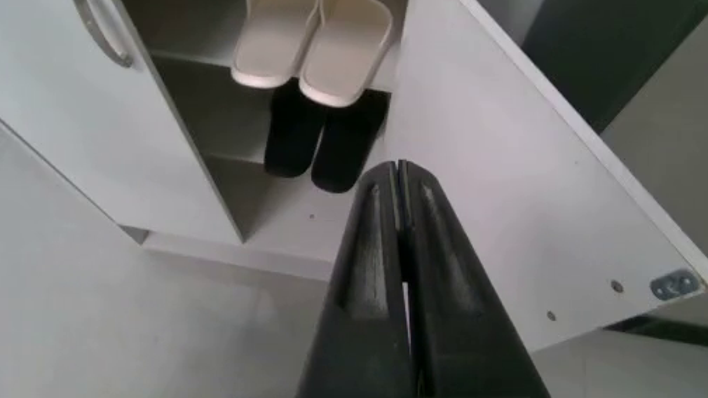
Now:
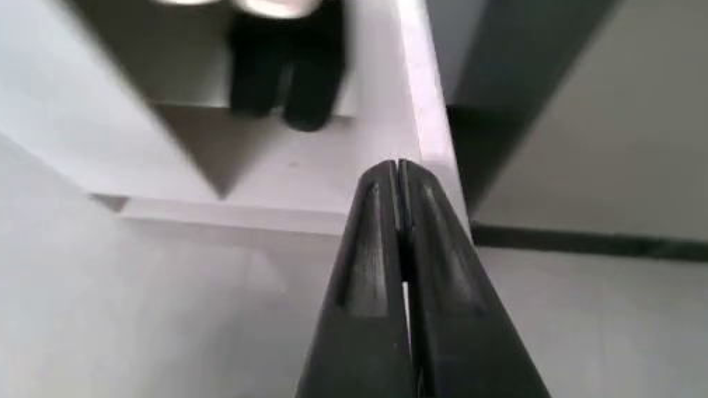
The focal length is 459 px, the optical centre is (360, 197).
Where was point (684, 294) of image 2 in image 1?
[665, 371]
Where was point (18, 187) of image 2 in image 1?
[51, 211]
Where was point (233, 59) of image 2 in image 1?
[274, 123]
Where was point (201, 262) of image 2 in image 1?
[213, 298]
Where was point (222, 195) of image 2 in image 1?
[243, 238]
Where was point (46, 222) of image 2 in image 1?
[73, 246]
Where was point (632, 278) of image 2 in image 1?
[617, 350]
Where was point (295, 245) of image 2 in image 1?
[303, 291]
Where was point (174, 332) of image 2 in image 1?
[181, 363]
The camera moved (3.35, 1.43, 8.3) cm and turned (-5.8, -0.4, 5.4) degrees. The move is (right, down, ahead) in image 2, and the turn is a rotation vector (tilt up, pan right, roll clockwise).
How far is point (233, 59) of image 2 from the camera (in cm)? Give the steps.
Match in image 1: (274, 123)
Lens distortion: small
With the camera's turn undone = (274, 123) rotated by (5.8, 0.4, -5.4) degrees = (267, 83)
Disparity in x = 267 - 233 = 34 px
Pixels from centre = 267 - 360 = -93 px
Depth = (focal length × move right - pixels from centre × move ahead) / disparity = (459 × 3.35 - (-93) × 8.3) / 34 = (1537.65 - (-771.9)) / 34 = 2309.55 / 34 = 67.9 cm
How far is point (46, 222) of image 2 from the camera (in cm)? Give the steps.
Match in image 1: (73, 246)
Lens distortion: small
With the camera's turn undone = (73, 246) rotated by (5.8, 0.4, -5.4) degrees = (83, 226)
Disparity in x = 83 - 46 = 37 px
Pixels from centre = 83 - 360 = -277 px
Depth = (focal length × move right - pixels from centre × move ahead) / disparity = (459 × 3.35 - (-277) × 8.3) / 37 = (1537.65 - (-2299.1)) / 37 = 3836.75 / 37 = 103.7 cm
